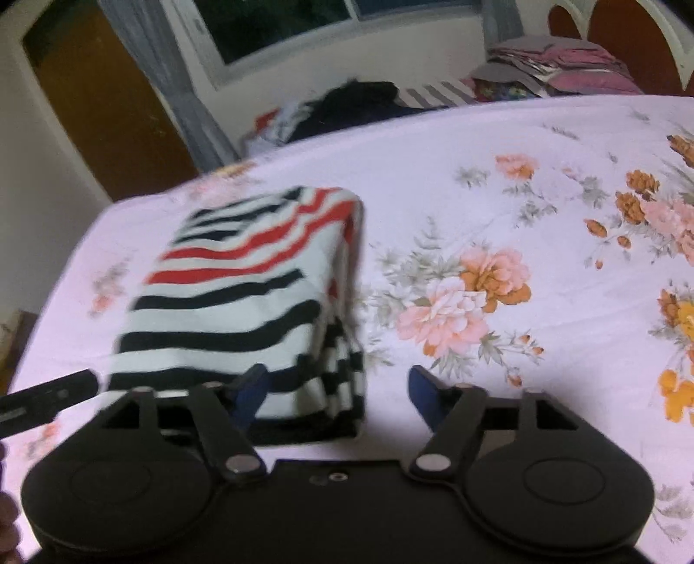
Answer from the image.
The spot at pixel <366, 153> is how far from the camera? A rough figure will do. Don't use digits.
forty-three centimetres

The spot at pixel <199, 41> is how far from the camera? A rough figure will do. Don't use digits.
one hundred thirty centimetres

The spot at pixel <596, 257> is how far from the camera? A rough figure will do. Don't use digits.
twenty centimetres

